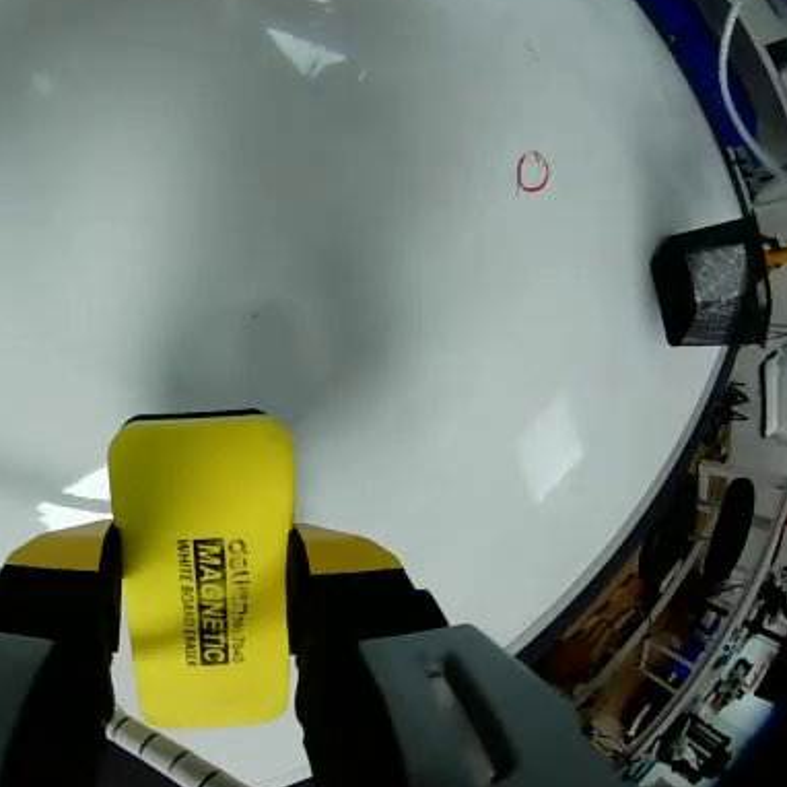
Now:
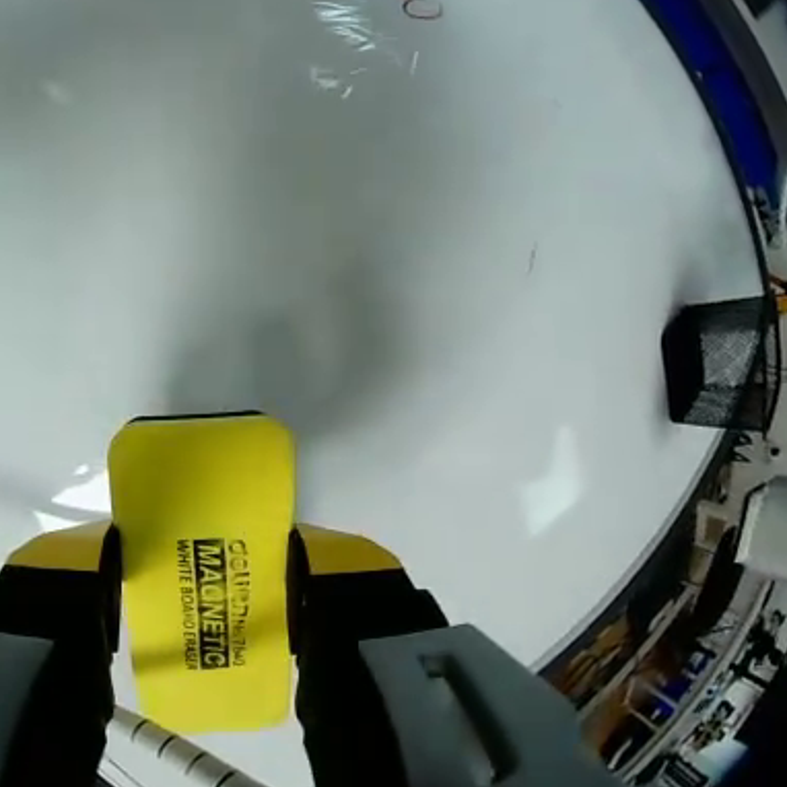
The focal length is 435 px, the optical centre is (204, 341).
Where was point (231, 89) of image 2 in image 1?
[217, 64]
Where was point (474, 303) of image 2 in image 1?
[464, 257]
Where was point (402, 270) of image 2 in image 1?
[392, 227]
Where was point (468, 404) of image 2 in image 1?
[466, 355]
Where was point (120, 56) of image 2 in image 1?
[108, 38]
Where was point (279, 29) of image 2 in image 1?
[259, 9]
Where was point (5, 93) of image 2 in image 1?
out of view
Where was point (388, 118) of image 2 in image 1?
[368, 87]
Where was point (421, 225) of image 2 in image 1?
[406, 184]
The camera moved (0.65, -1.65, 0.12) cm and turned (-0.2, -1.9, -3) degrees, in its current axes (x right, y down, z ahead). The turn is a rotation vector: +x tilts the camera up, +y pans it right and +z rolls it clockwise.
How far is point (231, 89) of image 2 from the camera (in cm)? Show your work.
In image 1: (217, 64)
Lens distortion: too large to triangulate
Depth by eye ≈ 17.5 cm
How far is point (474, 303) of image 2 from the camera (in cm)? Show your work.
In image 1: (464, 257)
Lens distortion: too large to triangulate
Depth by eye ≈ 17.3 cm
